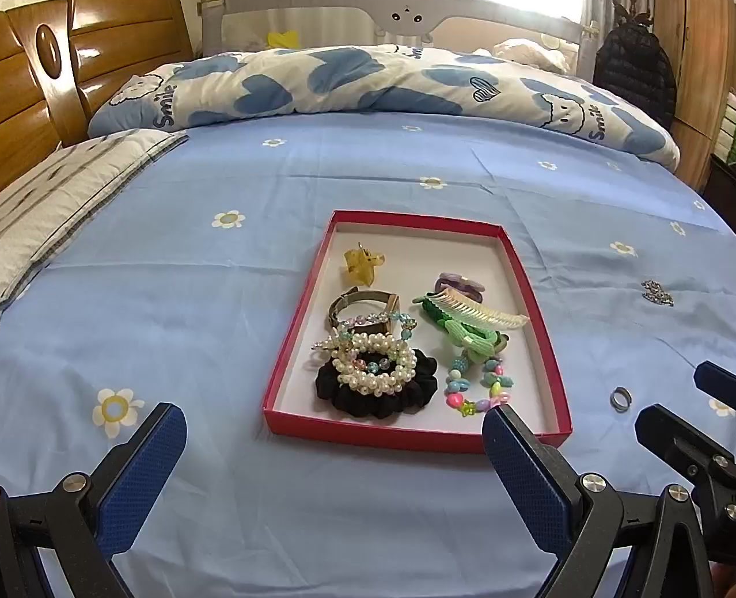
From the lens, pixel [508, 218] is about 48.1 cm away.
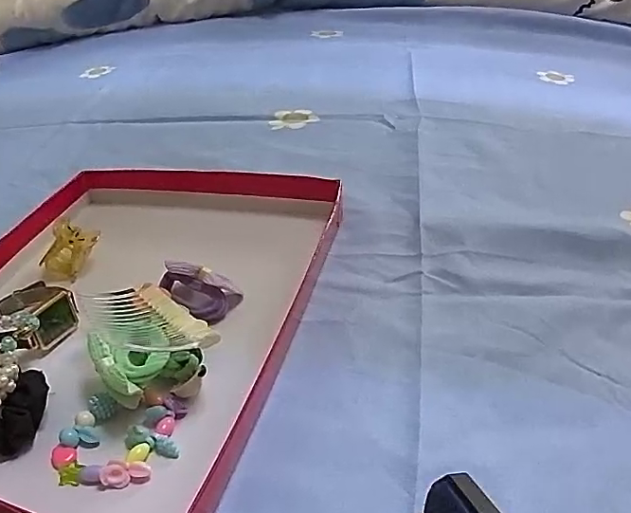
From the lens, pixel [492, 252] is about 36.6 cm away.
